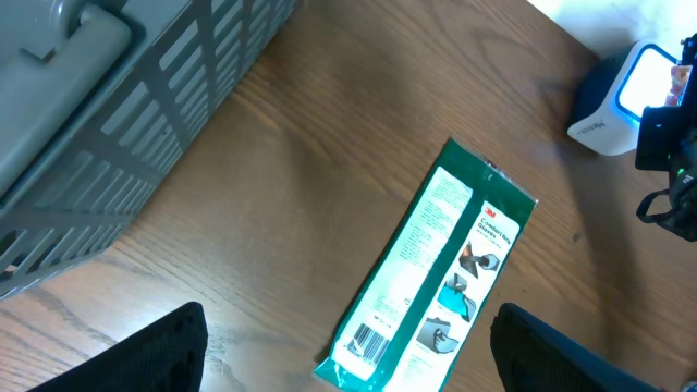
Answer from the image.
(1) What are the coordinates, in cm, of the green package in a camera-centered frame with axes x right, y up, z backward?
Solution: (7.4, -11.2, -38.1)
